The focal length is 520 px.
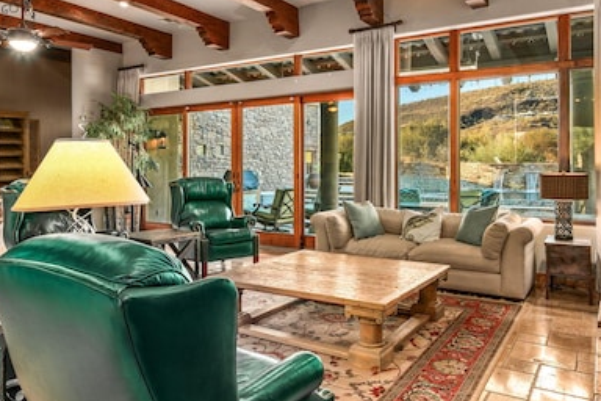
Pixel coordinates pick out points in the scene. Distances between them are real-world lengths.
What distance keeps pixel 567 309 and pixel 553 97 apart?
219cm

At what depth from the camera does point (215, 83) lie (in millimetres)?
7752

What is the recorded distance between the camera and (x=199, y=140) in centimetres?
805

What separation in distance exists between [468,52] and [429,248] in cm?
239

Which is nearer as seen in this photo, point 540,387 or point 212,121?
point 540,387

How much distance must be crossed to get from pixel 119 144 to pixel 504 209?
5.72 meters

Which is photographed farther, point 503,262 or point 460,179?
point 460,179

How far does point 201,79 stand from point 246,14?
1376 millimetres

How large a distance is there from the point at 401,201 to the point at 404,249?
1481mm

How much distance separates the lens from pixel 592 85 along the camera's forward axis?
505 centimetres

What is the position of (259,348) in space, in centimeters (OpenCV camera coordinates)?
(-27, 94, 338)

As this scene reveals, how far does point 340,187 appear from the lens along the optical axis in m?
6.90

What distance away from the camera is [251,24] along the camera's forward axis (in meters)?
7.15

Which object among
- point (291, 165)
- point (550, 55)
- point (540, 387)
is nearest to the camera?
point (540, 387)

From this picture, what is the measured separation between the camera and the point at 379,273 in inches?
146

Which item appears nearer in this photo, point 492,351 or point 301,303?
point 492,351

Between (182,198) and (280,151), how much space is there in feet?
6.31

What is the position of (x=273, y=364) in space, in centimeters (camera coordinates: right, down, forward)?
(-10, 56, 181)

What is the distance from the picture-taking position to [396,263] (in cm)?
403

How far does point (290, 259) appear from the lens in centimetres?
419

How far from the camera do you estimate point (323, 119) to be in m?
6.91

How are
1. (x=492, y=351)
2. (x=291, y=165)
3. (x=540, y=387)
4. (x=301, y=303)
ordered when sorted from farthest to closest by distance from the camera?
(x=291, y=165) > (x=301, y=303) > (x=492, y=351) > (x=540, y=387)

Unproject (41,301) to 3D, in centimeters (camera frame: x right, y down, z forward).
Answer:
(-59, 23, 117)
